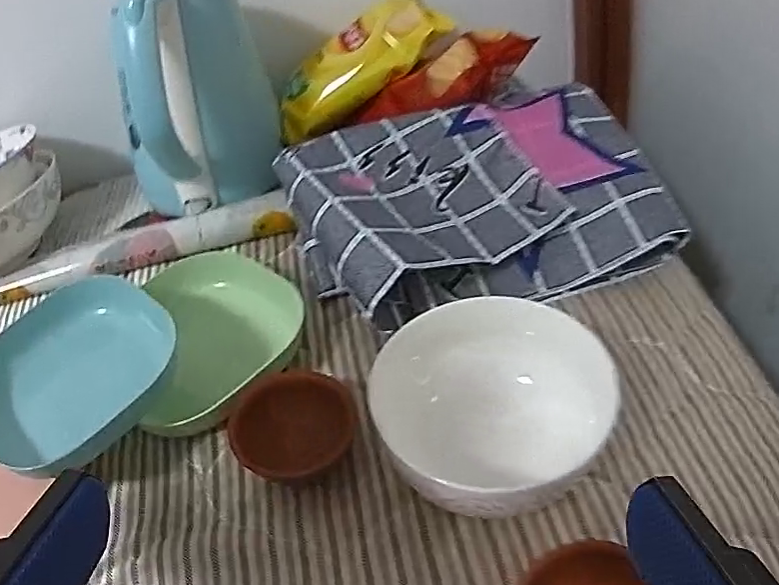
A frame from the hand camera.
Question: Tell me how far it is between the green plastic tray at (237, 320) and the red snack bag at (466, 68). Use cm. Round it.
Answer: around 27 cm

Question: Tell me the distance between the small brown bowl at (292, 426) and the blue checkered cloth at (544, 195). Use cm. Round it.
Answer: around 24 cm

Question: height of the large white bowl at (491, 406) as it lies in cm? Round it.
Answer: around 6 cm

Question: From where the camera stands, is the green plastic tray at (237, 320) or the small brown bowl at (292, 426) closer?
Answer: the small brown bowl

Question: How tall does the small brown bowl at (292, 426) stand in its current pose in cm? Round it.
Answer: around 3 cm

